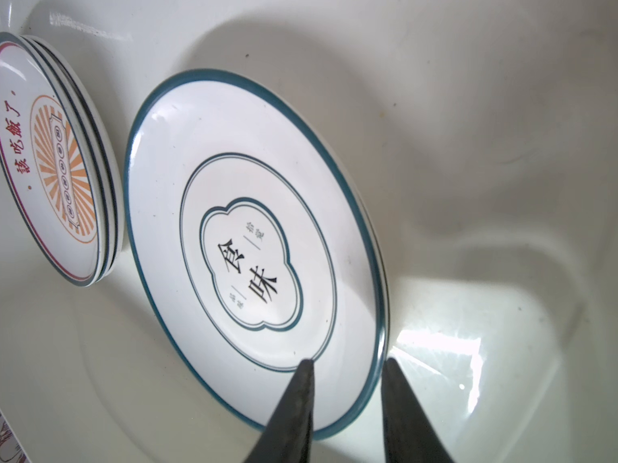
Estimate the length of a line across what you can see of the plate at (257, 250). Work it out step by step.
Actual span ≈ 16.7 cm
Edge pixels: (168, 79), (343, 427)
Span in pixels = sqrt((343 - 168)^2 + (427 - 79)^2) = 390 px
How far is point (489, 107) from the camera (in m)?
0.085
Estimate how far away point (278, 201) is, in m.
0.126
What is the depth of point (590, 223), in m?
0.082
